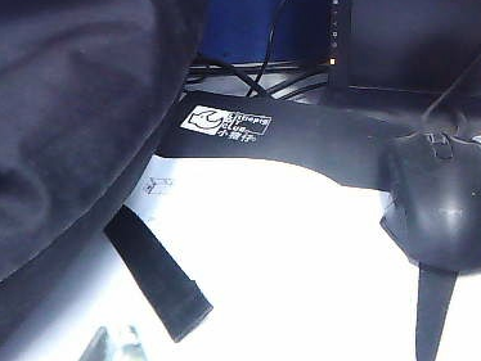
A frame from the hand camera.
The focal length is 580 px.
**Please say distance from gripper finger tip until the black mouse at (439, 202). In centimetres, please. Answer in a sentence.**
The black mouse is 31.2cm away.

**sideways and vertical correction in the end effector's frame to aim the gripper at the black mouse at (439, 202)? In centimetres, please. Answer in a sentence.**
Move 16.8cm right and 15.5cm down.

